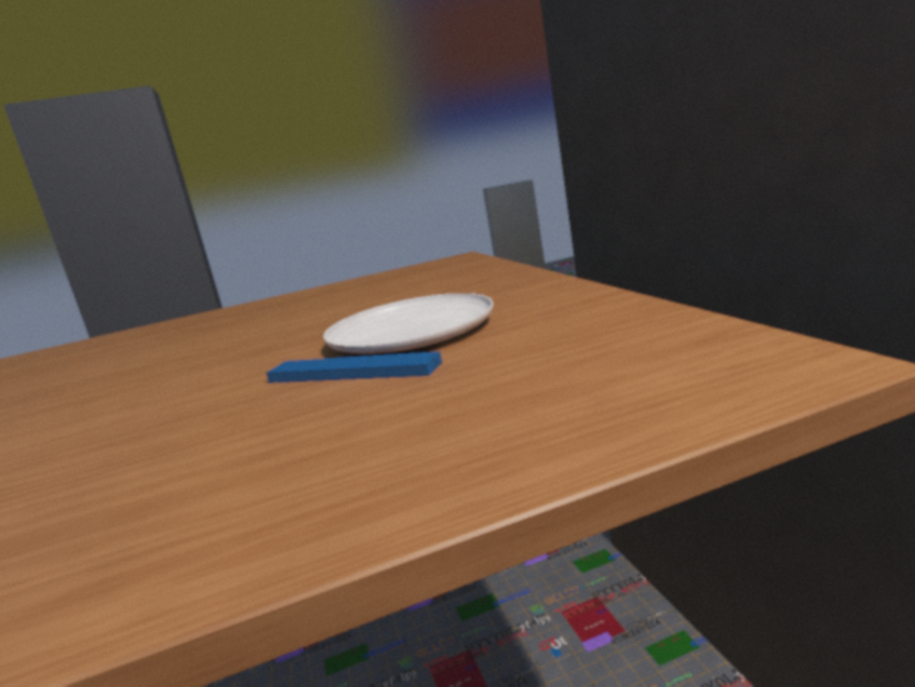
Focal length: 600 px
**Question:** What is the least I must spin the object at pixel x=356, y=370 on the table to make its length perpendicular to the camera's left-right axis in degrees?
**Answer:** 66°

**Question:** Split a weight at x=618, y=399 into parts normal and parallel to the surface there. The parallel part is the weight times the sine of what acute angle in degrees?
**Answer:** 0°

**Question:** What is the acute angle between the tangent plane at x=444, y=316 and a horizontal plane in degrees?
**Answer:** 2°

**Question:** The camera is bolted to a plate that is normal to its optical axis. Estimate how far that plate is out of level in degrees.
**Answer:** 73°

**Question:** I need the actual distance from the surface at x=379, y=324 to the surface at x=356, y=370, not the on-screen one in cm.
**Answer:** 20 cm

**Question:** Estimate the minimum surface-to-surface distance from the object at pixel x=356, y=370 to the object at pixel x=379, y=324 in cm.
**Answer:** 1 cm

